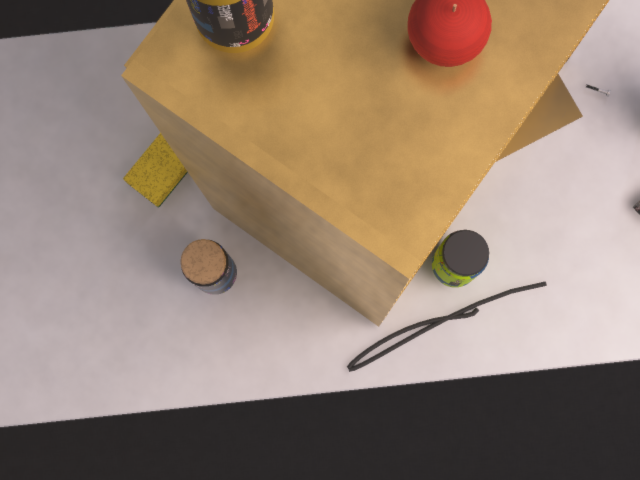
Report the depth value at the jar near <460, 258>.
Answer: Approximately 4.2ft
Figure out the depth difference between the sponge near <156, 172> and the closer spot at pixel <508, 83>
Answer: Approximately 2.0ft
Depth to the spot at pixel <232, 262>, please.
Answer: Approximately 4.5ft
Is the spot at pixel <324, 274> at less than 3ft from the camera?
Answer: No
